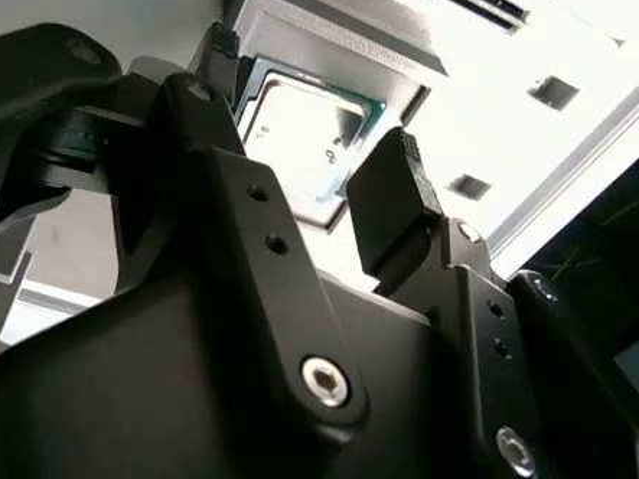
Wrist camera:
Query: Of the spot at (380, 439) and the spot at (168, 231), which has the smaller depth?
Result: It's the spot at (380, 439).
Query: closer one? the spot at (404, 192) / the spot at (427, 133)
Result: The spot at (404, 192) is closest.
Query: Estimate depth: the spot at (51, 401). Roughly is fine.
Result: Somewhere near 0.06 metres.
Query: Which is closer to where the photo was taken from, the spot at (45, 42) or the spot at (567, 111)?
Result: That would be the spot at (45, 42).
Query: Find the distance between the spot at (404, 192) and the spot at (168, 231). Roughly is fine.
Result: 0.06 metres or so.
Query: what is distance between the spot at (51, 401) and the spot at (567, 111)
Roughly is fine.
Result: 0.17 metres
